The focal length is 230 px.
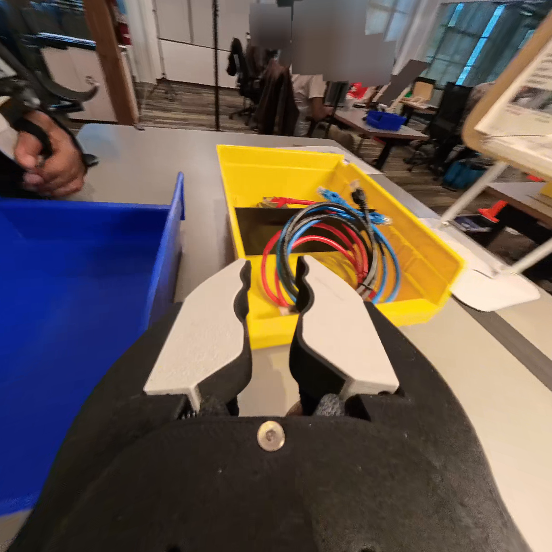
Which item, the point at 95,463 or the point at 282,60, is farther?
the point at 282,60

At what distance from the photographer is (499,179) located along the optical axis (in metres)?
3.224

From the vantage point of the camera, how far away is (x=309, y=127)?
2.098 meters

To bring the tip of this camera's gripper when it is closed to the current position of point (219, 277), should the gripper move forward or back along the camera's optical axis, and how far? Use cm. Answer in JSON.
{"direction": "back", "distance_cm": 3.6}

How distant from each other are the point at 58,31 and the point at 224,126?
2.387 meters

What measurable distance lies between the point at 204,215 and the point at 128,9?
243.83 inches

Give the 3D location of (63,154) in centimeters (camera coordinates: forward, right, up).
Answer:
(30.3, -27.8, 15.9)

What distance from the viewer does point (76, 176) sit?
12.98 inches

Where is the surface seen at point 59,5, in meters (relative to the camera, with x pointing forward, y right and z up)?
(3.200, -2.986, 3.740)

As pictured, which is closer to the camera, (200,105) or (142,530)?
(142,530)

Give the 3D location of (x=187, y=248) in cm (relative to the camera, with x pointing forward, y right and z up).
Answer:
(32.9, -12.6, 3.9)

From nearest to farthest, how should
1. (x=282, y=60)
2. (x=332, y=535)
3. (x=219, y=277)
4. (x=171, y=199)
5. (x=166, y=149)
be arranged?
(x=332, y=535) → (x=219, y=277) → (x=171, y=199) → (x=166, y=149) → (x=282, y=60)

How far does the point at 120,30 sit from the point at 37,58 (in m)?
2.354

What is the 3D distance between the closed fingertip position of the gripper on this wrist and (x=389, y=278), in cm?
20.8

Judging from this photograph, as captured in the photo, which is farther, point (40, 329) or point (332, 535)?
point (40, 329)

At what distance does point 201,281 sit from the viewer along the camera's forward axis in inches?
11.44

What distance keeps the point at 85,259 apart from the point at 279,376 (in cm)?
27.3

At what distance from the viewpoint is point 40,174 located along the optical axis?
11.23 inches

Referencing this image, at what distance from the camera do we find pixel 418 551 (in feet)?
0.120

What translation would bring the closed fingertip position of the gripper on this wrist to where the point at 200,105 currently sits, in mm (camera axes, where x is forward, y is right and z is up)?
(4301, -1442, 3272)

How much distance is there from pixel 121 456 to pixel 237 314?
0.052 meters

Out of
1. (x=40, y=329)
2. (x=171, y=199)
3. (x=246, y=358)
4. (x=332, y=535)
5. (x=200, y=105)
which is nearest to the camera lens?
(x=332, y=535)

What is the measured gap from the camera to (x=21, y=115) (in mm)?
254

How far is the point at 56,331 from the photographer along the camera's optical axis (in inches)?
8.65

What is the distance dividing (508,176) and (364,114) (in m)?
2.251

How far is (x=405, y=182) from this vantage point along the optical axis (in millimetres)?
3191

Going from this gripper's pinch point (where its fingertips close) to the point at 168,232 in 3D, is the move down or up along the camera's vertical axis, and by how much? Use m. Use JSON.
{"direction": "up", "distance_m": 0.028}
